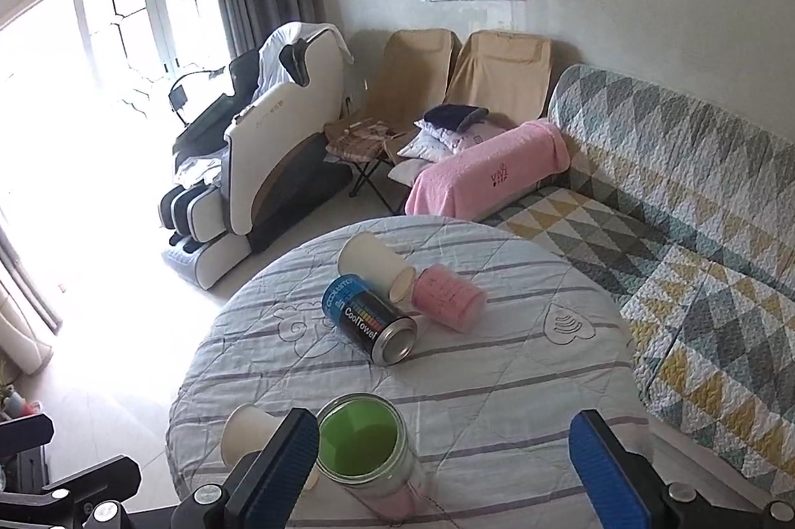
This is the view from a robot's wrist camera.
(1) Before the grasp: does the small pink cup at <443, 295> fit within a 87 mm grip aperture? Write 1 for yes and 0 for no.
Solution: 1
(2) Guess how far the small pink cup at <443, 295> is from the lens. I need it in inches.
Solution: ~17.3 in.
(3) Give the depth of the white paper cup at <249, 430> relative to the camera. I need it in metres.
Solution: ~0.323 m.
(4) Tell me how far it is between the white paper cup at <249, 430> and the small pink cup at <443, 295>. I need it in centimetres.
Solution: ~25.1 cm.
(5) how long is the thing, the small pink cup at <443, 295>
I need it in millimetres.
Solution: ~83 mm.
